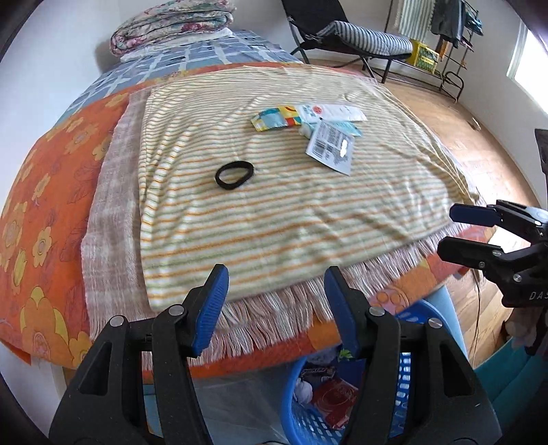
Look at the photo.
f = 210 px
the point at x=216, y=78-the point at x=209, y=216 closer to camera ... The point at x=209, y=216.
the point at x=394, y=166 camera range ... 257 millimetres.
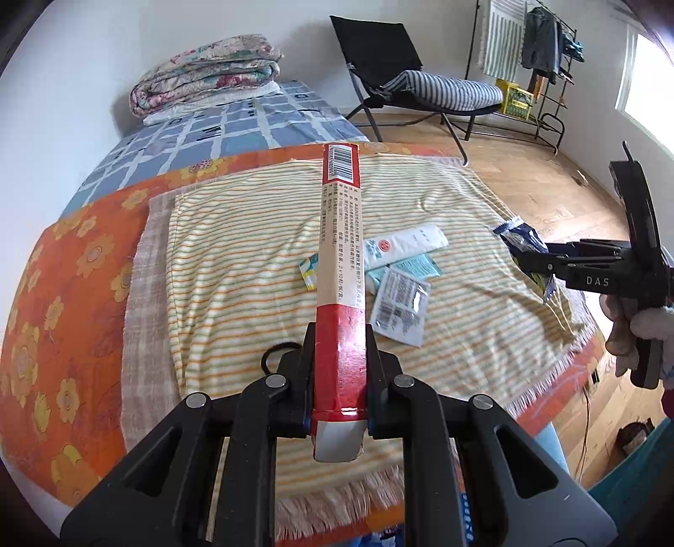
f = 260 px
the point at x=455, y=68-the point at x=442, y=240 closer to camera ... The point at x=442, y=240.
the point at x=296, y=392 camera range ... 71 millimetres.
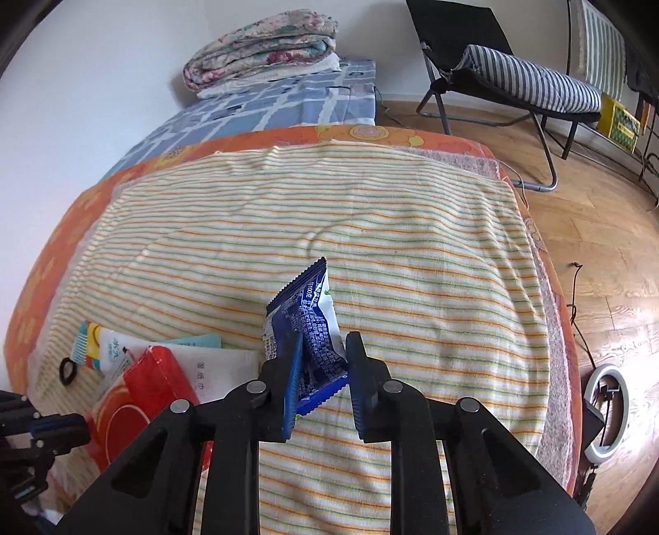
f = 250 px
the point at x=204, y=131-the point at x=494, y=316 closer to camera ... The point at x=494, y=316.
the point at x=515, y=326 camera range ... 144 millimetres.
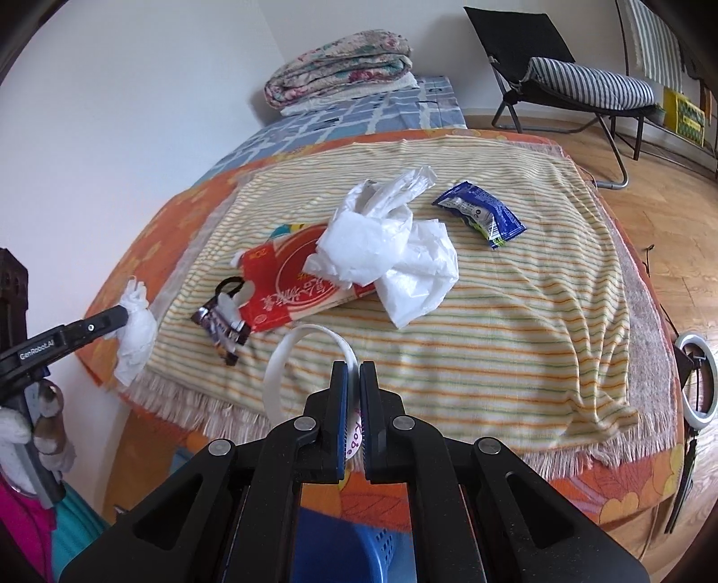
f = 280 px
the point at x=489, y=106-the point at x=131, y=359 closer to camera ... The point at x=131, y=359.
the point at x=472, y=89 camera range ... 1195 millimetres.
